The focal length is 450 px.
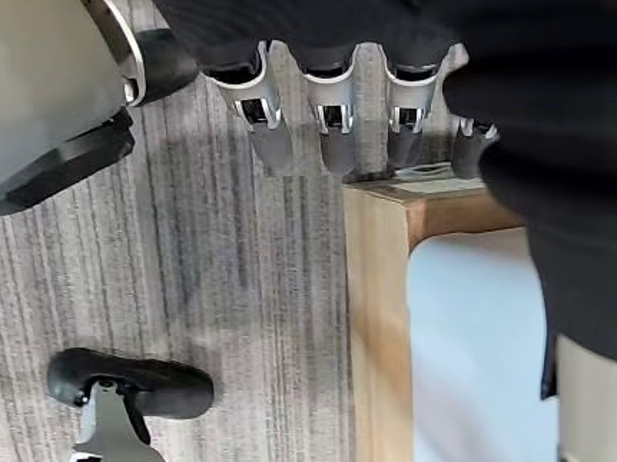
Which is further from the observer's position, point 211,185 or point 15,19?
point 211,185

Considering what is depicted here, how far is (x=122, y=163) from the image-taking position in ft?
1.809

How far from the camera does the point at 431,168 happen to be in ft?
2.027

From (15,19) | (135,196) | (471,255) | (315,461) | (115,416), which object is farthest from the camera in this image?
(315,461)

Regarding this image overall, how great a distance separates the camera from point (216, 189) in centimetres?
57.3

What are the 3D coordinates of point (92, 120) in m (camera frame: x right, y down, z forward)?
(-0.108, -0.055, 0.249)

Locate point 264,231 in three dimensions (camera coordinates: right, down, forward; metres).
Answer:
(-0.056, 0.001, 0.590)

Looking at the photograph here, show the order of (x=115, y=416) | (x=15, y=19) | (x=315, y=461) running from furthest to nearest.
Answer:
(x=315, y=461), (x=115, y=416), (x=15, y=19)

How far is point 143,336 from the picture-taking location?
1.914 ft

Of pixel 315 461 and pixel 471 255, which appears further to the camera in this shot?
pixel 315 461

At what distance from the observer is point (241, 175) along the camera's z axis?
57.5 centimetres

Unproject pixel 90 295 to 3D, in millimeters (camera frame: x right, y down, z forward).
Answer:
(-256, 79, 570)

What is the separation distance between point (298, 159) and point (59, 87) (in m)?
0.394

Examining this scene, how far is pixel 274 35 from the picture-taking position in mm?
90

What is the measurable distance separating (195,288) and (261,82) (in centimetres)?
48.1

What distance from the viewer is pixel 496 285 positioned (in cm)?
29.1

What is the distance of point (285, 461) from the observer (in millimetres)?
639

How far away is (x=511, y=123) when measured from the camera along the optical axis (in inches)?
2.39

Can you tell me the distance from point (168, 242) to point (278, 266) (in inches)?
5.38

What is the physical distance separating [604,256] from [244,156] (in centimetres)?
54.0

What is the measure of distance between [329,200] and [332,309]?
153mm

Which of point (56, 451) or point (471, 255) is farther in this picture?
point (56, 451)

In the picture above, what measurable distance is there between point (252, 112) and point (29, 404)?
589 mm
